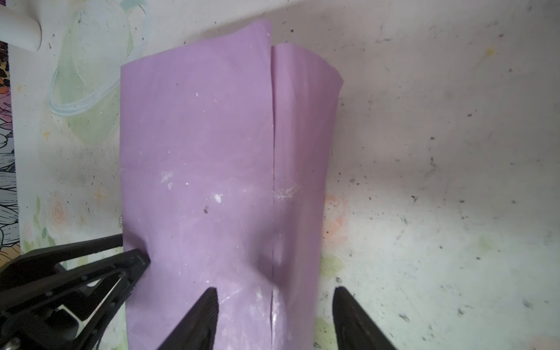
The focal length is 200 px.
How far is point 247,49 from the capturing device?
0.107 metres

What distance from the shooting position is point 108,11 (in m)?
0.276

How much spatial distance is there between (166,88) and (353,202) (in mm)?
154

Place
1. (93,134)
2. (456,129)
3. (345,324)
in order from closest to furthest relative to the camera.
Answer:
(345,324), (456,129), (93,134)

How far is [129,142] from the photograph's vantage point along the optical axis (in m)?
0.144

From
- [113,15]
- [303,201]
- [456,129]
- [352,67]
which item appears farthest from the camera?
[113,15]

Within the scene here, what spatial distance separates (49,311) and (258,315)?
137 millimetres

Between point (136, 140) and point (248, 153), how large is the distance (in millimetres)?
93

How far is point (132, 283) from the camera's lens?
0.443ft

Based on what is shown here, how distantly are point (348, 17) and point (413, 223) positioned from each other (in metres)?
0.155

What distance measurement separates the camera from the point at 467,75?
0.445 feet

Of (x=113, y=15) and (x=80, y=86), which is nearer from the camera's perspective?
(x=113, y=15)

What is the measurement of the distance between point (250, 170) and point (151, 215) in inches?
3.41

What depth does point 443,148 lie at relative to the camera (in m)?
0.140

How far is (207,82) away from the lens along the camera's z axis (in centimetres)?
11.4

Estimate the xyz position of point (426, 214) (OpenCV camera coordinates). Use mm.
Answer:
(105, 27, 144)

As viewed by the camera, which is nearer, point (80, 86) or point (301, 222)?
point (301, 222)

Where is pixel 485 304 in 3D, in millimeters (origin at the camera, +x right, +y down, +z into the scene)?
(138, 81, 132)

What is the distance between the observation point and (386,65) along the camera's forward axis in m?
0.153

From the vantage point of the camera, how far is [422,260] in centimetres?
14.5

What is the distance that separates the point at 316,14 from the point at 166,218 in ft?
0.622

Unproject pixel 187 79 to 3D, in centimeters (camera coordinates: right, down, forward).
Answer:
(-5.5, -5.3, 11.9)

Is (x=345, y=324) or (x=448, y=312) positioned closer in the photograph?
(x=345, y=324)
